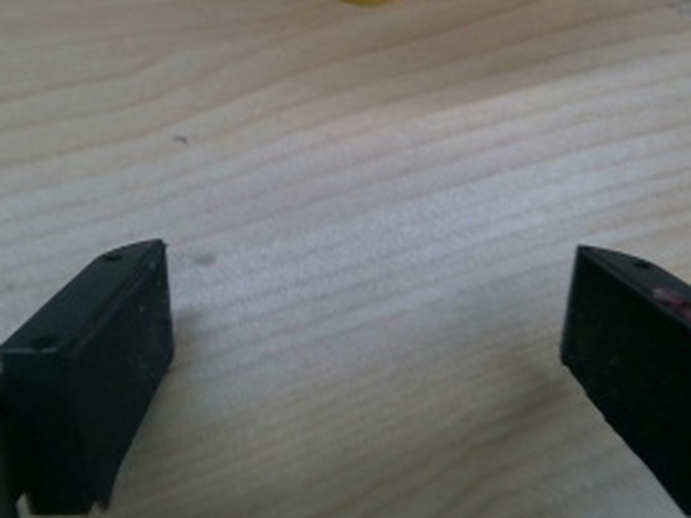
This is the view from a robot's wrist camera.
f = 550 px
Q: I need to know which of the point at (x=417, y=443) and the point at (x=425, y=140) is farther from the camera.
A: The point at (x=425, y=140).
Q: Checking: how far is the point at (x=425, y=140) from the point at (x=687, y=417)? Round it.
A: 3 inches.
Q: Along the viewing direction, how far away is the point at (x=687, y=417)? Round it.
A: 3 inches.
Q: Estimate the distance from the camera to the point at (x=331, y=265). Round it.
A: 4 inches.
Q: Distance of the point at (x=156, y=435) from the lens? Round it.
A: 4 inches.
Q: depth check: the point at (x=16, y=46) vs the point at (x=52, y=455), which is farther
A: The point at (x=16, y=46).
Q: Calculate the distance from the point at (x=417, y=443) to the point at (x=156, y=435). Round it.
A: 2 inches.
